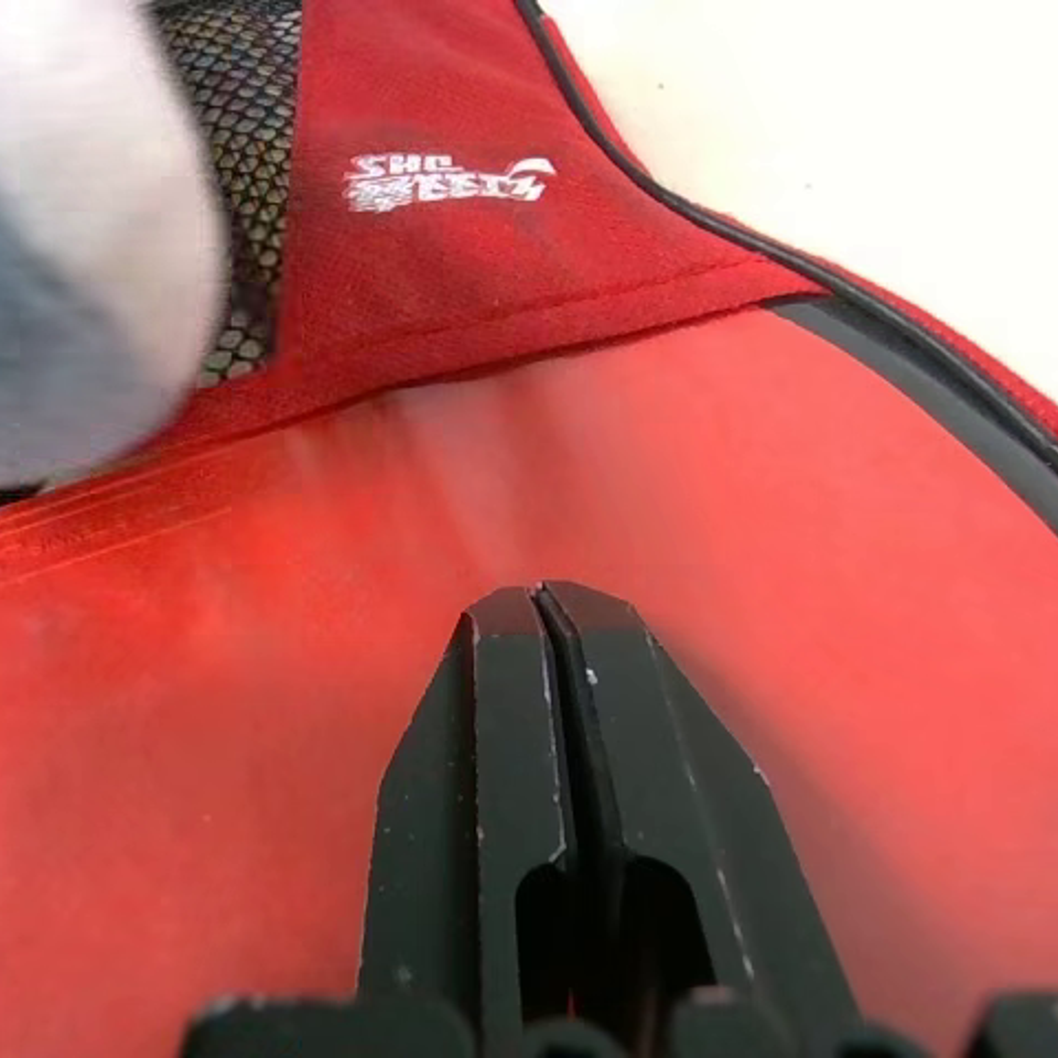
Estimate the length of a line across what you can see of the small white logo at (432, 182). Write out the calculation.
Physical span ≈ 3.1 cm
Edges: (344, 182), (545, 182)
Span in pixels = 545 - 344 = 201 px
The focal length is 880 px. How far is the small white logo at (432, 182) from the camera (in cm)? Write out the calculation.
Depth = focal length × physical span / span in pixels = 880 × 3.1 / 201 = 13.6 cm
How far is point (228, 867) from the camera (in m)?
0.091
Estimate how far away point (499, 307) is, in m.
0.123
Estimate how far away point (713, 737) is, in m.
0.068
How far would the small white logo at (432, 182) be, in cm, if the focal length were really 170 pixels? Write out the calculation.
Depth = focal length × physical span / span in pixels = 170 × 3.1 / 201 = 2.6 cm
